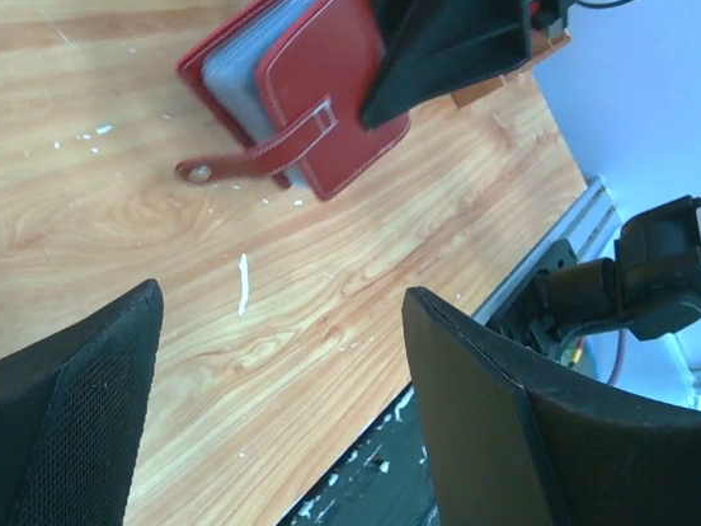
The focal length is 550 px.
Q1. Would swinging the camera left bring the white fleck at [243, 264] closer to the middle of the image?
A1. Yes

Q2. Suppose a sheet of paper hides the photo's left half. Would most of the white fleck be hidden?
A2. Yes

